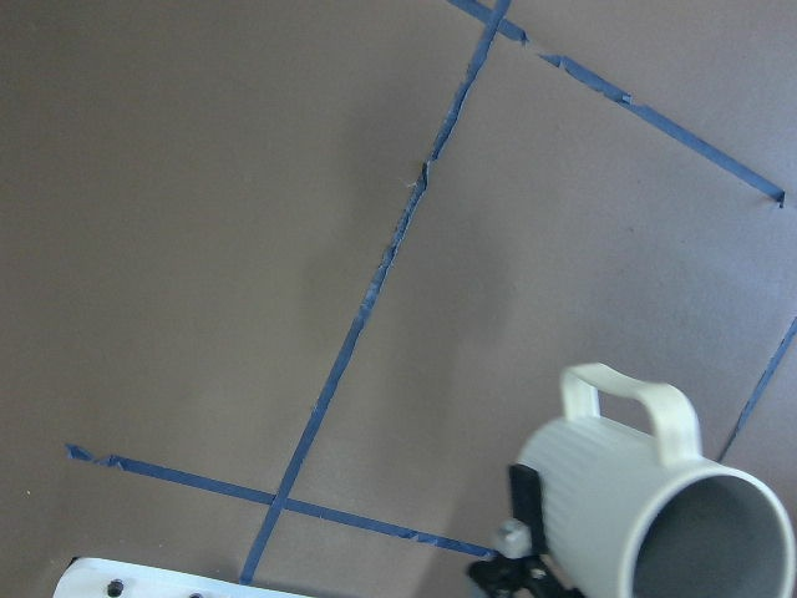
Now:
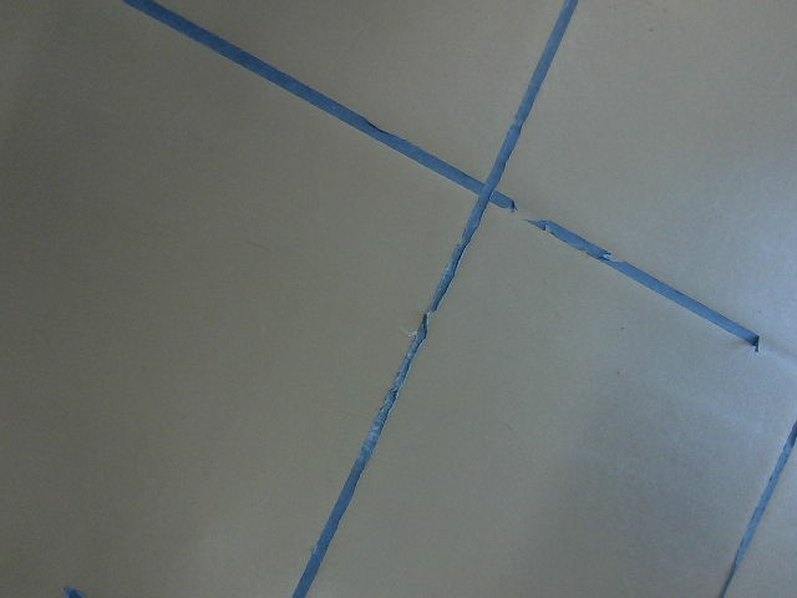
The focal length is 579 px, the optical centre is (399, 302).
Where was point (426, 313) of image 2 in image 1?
[426, 162]
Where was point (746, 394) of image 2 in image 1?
[765, 254]
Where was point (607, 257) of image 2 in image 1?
[626, 99]
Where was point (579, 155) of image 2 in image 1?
out of view
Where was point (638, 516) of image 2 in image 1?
[643, 378]
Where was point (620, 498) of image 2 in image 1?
[626, 360]
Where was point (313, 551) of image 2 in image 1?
[313, 409]
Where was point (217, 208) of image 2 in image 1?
[188, 37]
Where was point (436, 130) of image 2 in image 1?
out of view
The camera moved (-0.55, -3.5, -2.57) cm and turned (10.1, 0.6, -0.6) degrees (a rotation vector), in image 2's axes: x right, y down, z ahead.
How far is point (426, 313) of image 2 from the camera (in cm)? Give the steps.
Same point in image 1: (426, 162)
Lens distortion: small
Without the rotation = (426, 162) rotated by (-10.1, -0.6, 0.6) degrees = (420, 267)
Disparity in y = 267 - 313 = -46 px
Pixels from centre = 267 - 302 = -35 px
Depth = (focal length * move down - pixels from centre * move ahead) / disparity = (579 * (-3.5) - (-35) * (-2.57)) / (-46) = (-2026.5 - 89.95) / (-46) = -2116.45 / (-46) = 46.0 cm
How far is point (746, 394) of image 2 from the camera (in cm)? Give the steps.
Same point in image 1: (765, 254)
Lens distortion: small
Without the rotation = (765, 254) rotated by (-10.1, -0.6, 0.6) degrees = (757, 360)
Disparity in y = 360 - 394 = -34 px
Pixels from centre = 360 - 302 = 58 px
Depth = (focal length * move down - pixels from centre * move ahead) / disparity = (579 * (-3.5) - 58 * (-2.57)) / (-34) = (-2026.5 - (-149.06)) / (-34) = -1877.44 / (-34) = 55.2 cm
